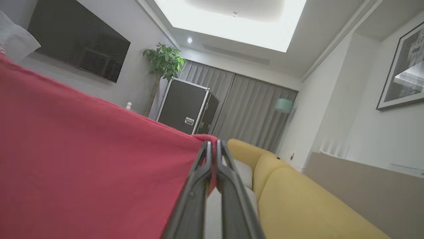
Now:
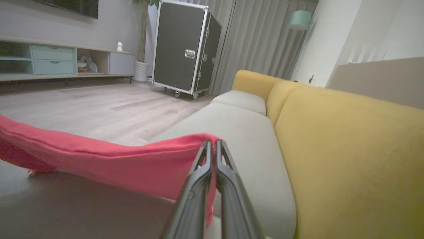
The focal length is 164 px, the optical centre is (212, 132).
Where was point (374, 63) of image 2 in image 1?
[337, 159]
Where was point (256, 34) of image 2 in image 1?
[247, 110]
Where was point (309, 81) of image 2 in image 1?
[291, 158]
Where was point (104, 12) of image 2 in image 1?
[122, 78]
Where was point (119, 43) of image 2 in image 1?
[129, 103]
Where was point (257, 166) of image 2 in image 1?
out of view
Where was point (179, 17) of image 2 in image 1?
[185, 92]
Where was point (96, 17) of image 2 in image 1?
[115, 81]
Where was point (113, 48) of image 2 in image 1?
[122, 106]
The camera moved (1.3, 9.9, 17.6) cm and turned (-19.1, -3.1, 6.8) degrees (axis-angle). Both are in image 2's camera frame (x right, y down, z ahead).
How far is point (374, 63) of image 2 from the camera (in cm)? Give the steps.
Same point in image 1: (337, 159)
Lens distortion: too large to triangulate
Estimated depth ≈ 86.3 cm
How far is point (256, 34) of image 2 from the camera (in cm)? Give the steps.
Same point in image 1: (247, 110)
Lens distortion: small
With the camera's turn undone = (247, 110) rotated by (19.1, 3.1, -6.8) degrees = (254, 43)
Shift in y = 43 − 34 = 9 px, too small to triangulate
Estimated depth ≈ 302.2 cm
